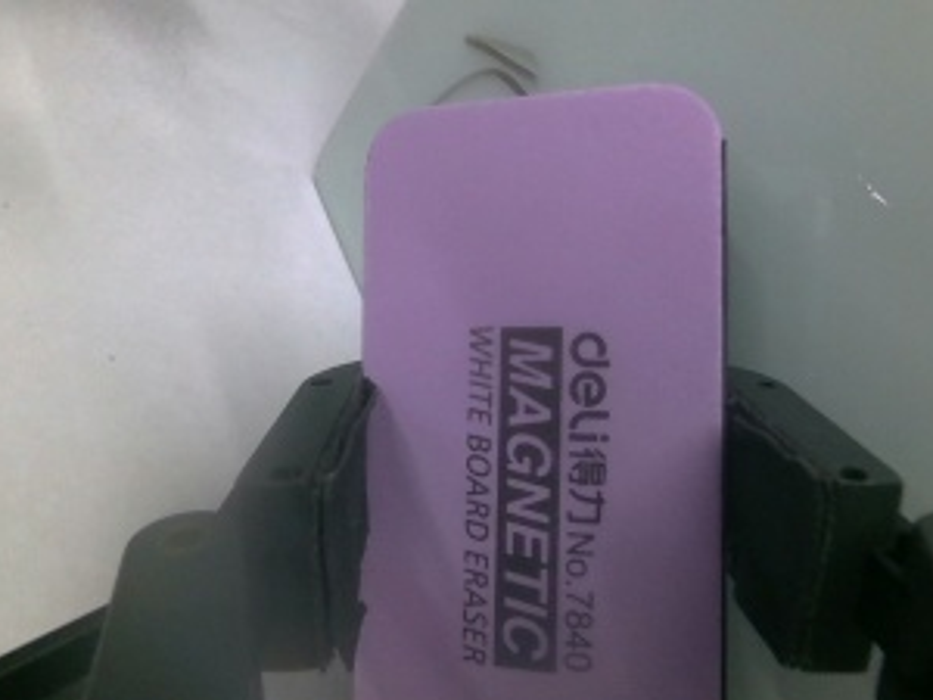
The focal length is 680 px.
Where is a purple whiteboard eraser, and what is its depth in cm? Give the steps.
Location: (542, 570)
Endpoints: (373, 415), (719, 418)
Apparent size = √((719 - 373)² + (418 - 415)²) = 346 px
True size ≈ 4.1 cm
Depth = focal length × true size / apparent size = 680 × 4.1 / 346 = 8.1 cm
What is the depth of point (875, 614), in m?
0.07
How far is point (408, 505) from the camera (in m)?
0.08
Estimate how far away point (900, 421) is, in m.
0.09
